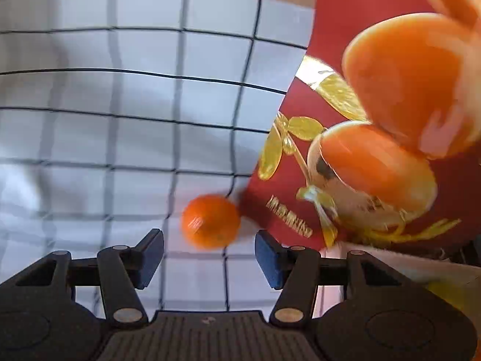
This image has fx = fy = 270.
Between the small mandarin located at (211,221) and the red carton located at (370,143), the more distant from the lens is the small mandarin.
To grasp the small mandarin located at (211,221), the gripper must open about 1.7in.
